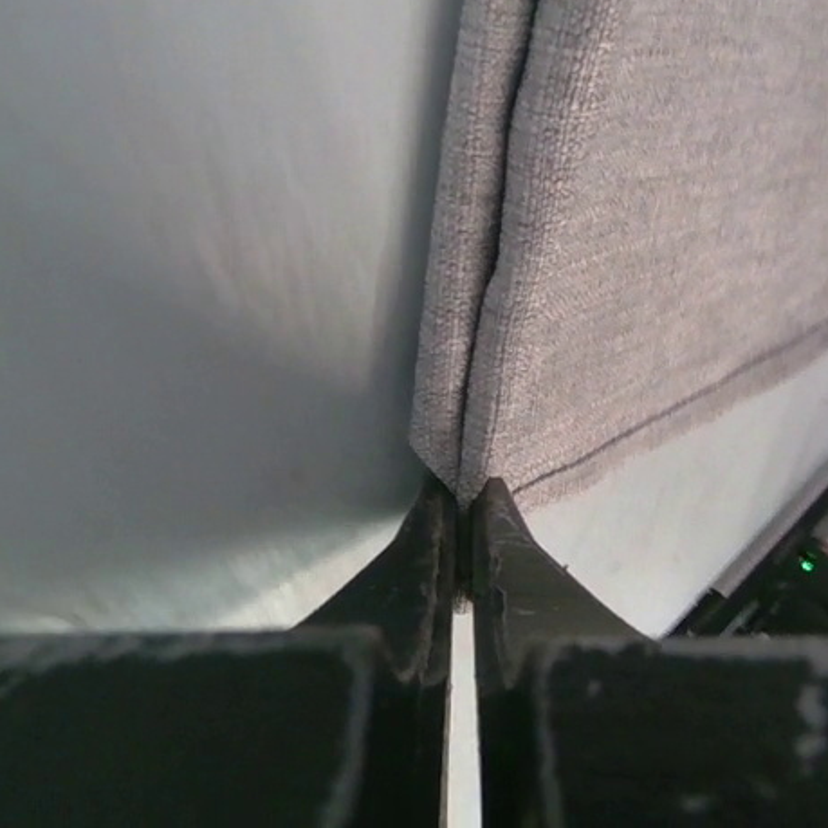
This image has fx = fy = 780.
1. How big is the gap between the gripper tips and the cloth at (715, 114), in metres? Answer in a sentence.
Measured from the fingertips, the cloth at (715, 114) is 0.085m away.
